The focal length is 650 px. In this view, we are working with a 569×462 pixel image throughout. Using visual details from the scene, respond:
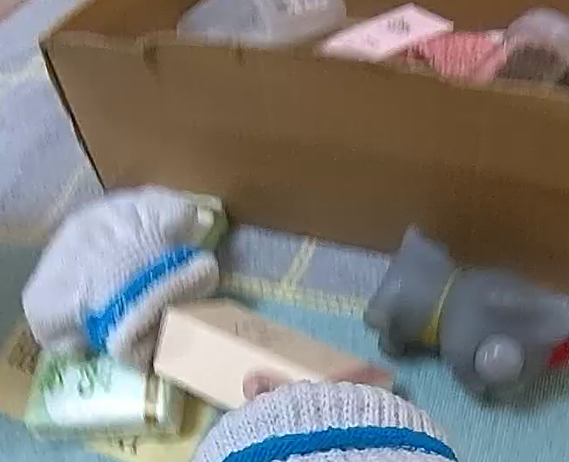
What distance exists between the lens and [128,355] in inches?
8.80

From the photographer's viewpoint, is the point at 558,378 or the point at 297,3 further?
the point at 297,3

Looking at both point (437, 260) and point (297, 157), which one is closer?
point (437, 260)

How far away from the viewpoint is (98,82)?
26.9 cm

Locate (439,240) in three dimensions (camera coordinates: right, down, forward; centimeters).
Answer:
(6.2, 0.3, 25.8)

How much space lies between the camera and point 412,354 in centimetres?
24.7

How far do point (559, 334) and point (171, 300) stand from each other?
0.135 m

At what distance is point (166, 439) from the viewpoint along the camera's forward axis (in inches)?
9.36

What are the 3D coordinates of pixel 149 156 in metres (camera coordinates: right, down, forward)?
(-0.061, -0.035, 0.294)

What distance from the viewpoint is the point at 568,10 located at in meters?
0.363

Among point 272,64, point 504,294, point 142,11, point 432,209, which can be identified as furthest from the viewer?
point 142,11

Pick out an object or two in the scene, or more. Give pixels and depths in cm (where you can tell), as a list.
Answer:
- beige carton [242, 357]: 21.1 cm
- green packet [92, 397]: 23.3 cm
- grey toy animal [470, 322]: 20.5 cm
- blue band [319, 446]

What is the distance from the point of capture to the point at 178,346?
22.4 cm

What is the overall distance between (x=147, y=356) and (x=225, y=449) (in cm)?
11.8

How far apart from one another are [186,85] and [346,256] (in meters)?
0.102

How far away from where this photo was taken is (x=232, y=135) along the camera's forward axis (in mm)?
259

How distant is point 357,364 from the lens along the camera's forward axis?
223mm

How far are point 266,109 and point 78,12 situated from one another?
114mm
